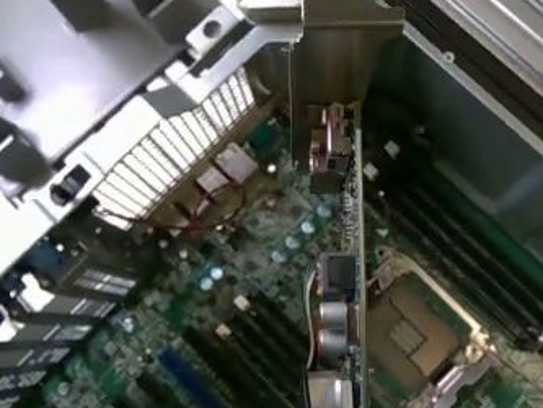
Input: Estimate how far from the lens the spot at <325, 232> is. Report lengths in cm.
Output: 41.6 centimetres
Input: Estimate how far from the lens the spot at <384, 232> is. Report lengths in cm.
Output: 41.2 centimetres
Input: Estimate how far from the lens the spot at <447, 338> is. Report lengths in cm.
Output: 39.3 centimetres
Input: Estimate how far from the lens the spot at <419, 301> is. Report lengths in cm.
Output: 40.0 centimetres
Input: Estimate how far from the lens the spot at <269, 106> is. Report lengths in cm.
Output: 41.8 centimetres
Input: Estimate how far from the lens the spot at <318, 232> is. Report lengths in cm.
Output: 41.6 centimetres
